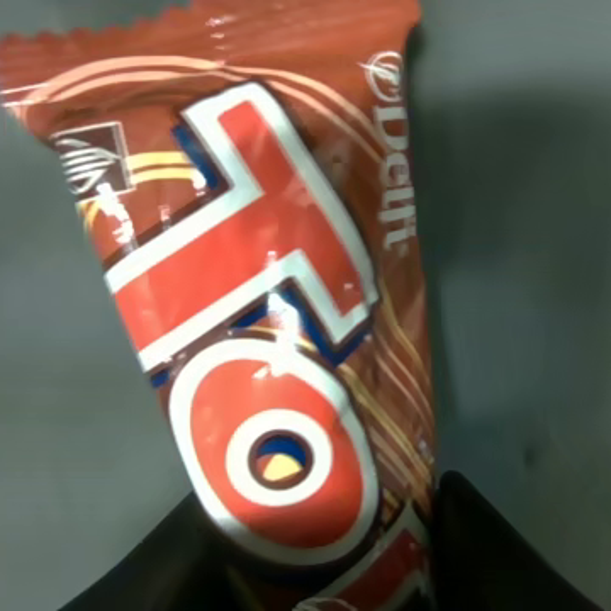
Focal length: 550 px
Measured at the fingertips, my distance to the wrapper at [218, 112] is 6.5 cm.
